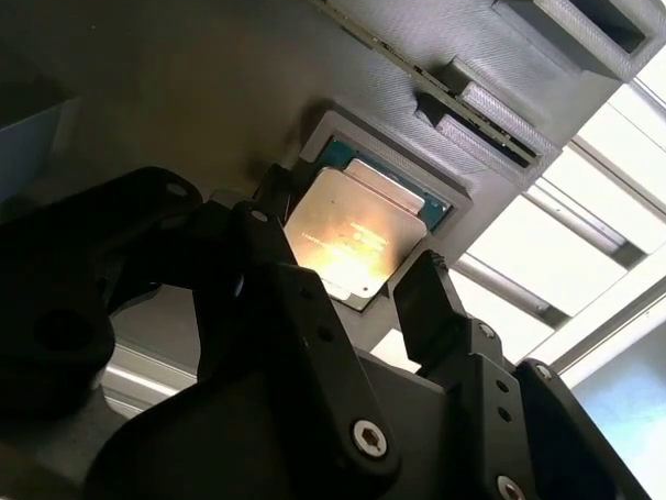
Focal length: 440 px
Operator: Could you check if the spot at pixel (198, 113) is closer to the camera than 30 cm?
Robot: Yes
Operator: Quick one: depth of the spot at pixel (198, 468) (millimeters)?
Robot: 56
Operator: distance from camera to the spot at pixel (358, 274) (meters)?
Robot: 0.156
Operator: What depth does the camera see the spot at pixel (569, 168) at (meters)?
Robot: 0.157
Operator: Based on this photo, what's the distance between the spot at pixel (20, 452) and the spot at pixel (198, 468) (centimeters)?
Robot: 2.1
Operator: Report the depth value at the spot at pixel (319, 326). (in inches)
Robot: 3.1
